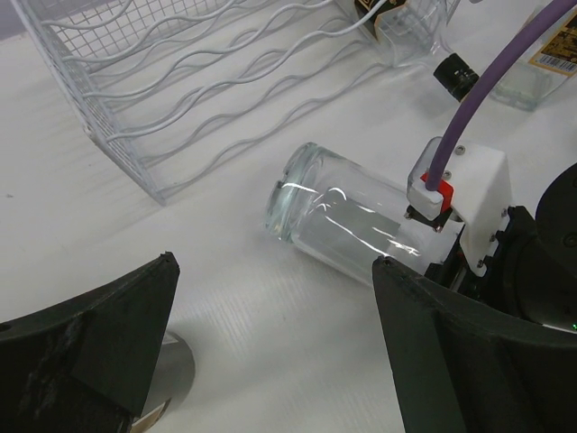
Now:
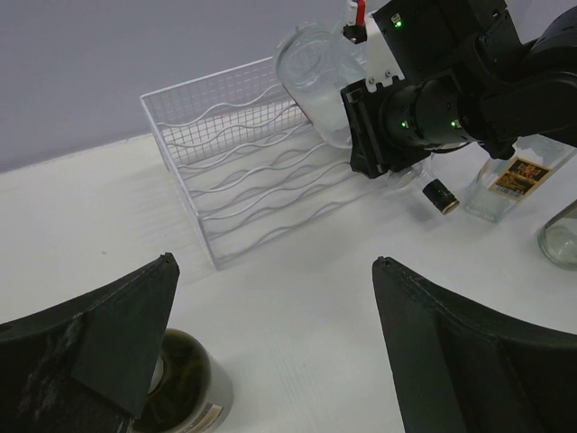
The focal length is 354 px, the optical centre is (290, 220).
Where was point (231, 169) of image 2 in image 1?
[169, 65]
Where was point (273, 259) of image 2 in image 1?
[235, 185]
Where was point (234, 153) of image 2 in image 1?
[172, 42]
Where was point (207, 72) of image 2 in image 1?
out of view
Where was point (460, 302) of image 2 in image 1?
on the gripper
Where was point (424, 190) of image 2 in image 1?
[435, 73]
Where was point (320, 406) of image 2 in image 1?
[306, 368]
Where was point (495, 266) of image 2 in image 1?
[528, 171]
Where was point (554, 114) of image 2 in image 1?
moved
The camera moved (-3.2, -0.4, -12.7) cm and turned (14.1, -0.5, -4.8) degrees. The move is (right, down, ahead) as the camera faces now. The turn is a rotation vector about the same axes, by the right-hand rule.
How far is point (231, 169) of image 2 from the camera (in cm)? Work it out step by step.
In image 1: (169, 65)
Lens distortion: small
With the camera's turn undone = (169, 65) rotated by (-14.1, 0.5, 4.8) degrees = (190, 152)
Parallax in x = 190 - 231 = -41 px
Pixels from centre = 190 - 290 = -100 px
Depth = (focal length · move right - pixels from centre · move ahead) / parallax = (354 · (-3.2) - (-100) · (-12.7)) / (-41) = (-1132.8 - 1270) / (-41) = -2402.8 / (-41) = 58.6 cm
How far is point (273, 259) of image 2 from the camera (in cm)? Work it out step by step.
In image 1: (235, 185)
Lens distortion: small
With the camera's turn undone = (235, 185) rotated by (-14.1, 0.5, 4.8) degrees = (237, 268)
Parallax in x = 237 - 273 = -36 px
Pixels from centre = 237 - 290 = -53 px
Depth = (focal length · move right - pixels from centre · move ahead) / parallax = (354 · (-3.2) - (-53) · (-12.7)) / (-36) = (-1132.8 - 673.1) / (-36) = -1805.9 / (-36) = 50.2 cm
